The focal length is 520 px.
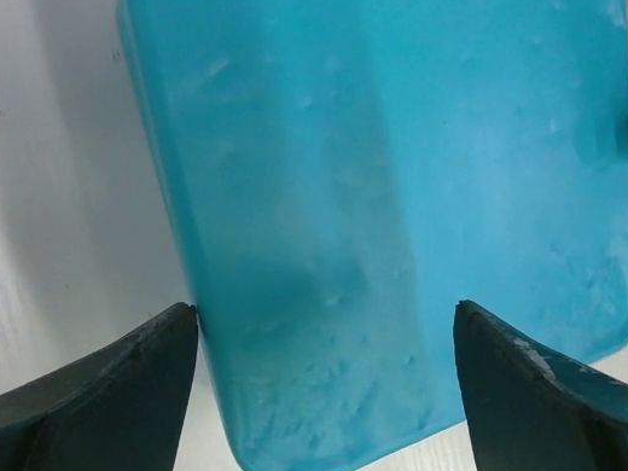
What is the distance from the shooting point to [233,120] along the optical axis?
0.483 feet

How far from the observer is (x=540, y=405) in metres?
0.09

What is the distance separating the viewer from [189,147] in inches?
5.65

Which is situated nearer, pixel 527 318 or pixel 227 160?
pixel 227 160

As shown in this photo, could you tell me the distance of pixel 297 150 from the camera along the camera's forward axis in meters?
0.15

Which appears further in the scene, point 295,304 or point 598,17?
point 598,17

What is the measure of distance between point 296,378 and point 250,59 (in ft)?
0.31

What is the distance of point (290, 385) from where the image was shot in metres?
0.16

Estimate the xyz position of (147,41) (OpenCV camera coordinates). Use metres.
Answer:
(-0.043, -0.050, 0.138)

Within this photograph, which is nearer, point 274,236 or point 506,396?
point 506,396

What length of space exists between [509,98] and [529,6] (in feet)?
0.11

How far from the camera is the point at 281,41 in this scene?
15.0 centimetres

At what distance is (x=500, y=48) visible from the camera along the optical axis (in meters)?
0.18

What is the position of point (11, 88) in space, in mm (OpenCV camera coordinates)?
(-100, -48, 175)

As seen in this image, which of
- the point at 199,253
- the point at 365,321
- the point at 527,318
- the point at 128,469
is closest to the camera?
the point at 128,469

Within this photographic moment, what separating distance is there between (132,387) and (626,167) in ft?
0.67

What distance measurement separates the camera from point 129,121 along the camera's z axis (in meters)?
0.19

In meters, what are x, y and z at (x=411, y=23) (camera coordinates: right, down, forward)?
(0.031, -0.068, 0.168)

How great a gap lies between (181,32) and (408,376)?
0.13 meters

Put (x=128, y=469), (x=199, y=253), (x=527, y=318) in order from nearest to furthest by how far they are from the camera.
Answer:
(x=128, y=469) < (x=199, y=253) < (x=527, y=318)

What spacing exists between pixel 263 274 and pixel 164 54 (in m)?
0.07

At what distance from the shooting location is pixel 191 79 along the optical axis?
0.14m

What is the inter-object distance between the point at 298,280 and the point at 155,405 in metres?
0.06
